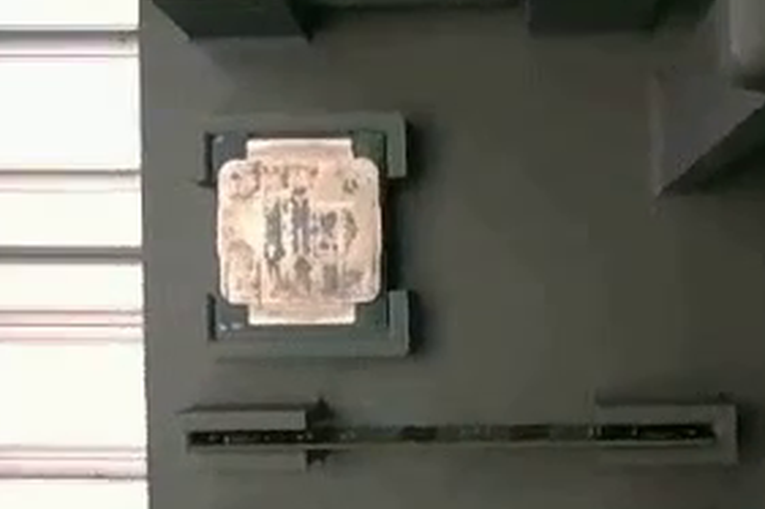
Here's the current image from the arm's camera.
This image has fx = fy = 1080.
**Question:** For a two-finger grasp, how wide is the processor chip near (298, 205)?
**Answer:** ~0.043 metres.

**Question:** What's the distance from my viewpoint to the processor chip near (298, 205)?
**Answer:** ~0.281 metres.

